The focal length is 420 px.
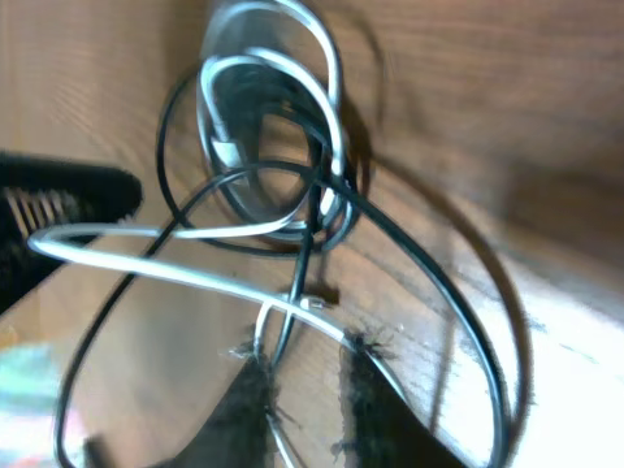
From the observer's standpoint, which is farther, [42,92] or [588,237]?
[42,92]

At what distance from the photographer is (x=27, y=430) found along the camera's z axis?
852mm

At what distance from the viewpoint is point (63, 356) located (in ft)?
1.892

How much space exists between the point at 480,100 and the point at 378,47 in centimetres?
4.2

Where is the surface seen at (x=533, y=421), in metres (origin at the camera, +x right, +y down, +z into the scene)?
(0.063, 0.054, 0.123)

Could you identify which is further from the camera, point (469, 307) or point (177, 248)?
point (177, 248)

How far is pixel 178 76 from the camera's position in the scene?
0.803 feet

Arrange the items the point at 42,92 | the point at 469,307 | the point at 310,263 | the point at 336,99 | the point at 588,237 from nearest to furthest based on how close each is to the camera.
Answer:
1. the point at 588,237
2. the point at 469,307
3. the point at 336,99
4. the point at 310,263
5. the point at 42,92

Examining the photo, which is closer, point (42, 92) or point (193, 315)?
point (193, 315)

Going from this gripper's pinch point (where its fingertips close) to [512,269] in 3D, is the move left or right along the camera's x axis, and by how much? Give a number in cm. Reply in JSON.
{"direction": "right", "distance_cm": 6.1}

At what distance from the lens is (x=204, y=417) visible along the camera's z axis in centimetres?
27.6

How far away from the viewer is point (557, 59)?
4.20 inches

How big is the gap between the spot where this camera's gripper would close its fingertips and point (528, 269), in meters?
0.072

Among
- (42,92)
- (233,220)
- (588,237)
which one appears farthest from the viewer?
(42,92)

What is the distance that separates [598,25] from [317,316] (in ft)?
0.440

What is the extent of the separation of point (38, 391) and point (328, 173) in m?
0.957

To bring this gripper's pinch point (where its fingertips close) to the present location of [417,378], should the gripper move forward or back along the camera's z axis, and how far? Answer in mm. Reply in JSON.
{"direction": "forward", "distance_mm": 55}

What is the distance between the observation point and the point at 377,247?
0.155 metres

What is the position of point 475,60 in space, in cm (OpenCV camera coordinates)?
(4.6, -4.9, 12.1)

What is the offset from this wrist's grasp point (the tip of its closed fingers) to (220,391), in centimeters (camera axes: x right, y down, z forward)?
(-5.2, 6.2, 16.1)

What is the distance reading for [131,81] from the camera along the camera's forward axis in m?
0.294

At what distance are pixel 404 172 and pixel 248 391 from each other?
0.092m

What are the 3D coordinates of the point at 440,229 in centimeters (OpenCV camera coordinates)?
(4.1, -0.1, 13.6)

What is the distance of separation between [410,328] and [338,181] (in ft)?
0.189

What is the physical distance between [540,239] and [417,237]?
0.123 feet

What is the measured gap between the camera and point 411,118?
13.8 cm

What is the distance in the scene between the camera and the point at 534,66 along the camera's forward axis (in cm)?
11.0
